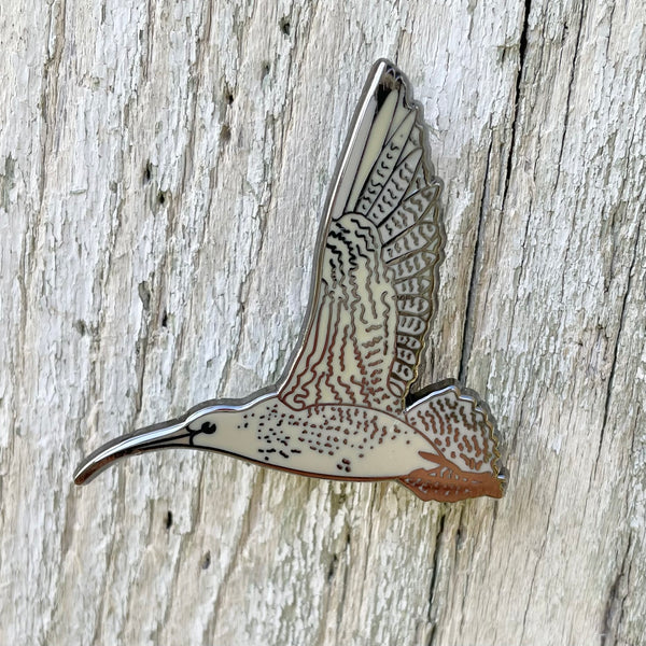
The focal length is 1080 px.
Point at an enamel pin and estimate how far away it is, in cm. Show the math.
Position in the image: (359, 338)
Opposite edges: (323, 477), (404, 76)
Apparent span = √((404 - 323)² + (477 - 76)²) = 409 px
Physical span ≈ 3.0 cm
Distance = focal length · physical span / apparent span = 1080 · 3.0 / 409 = 7.9 cm
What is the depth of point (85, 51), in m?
0.084
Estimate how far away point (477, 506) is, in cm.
8.8
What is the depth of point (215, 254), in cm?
8.5
